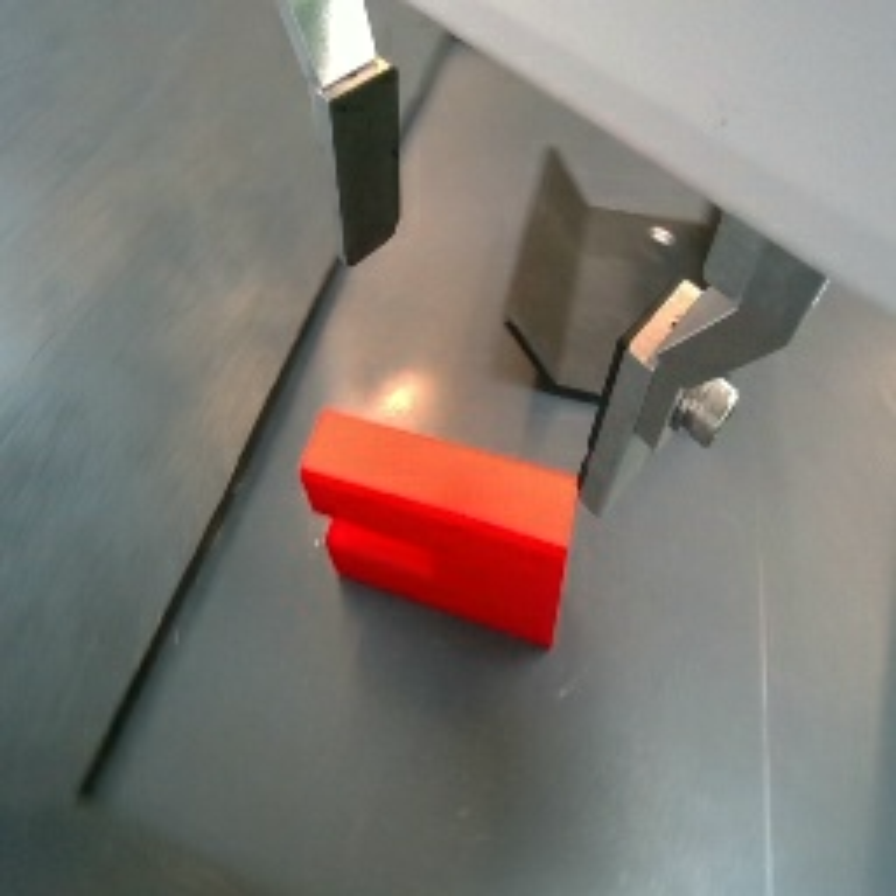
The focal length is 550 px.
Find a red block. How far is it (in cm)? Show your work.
Location: (460, 530)
Edge pixels: (310, 493), (564, 562)
Span in the image = √((564 − 310)² + (562 − 493)²) = 263 px
Real span ≈ 9.7 cm
Depth = focal length × real span / span in the image = 550 × 9.7 / 263 = 20.3 cm
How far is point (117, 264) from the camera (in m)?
0.261
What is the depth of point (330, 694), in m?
0.229
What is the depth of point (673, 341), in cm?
9.8
